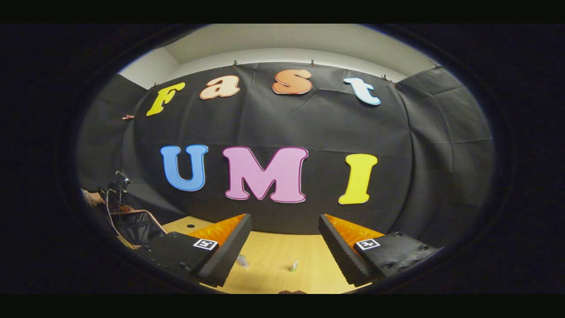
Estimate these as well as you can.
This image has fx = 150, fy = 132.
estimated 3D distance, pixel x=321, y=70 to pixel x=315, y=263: 112.8 cm.
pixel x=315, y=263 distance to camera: 46.9 cm.
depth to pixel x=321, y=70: 60.9 cm.
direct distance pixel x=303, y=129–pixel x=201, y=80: 69.7 cm.
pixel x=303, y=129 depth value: 59.9 cm.
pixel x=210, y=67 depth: 64.6 cm.
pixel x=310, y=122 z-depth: 59.6 cm.
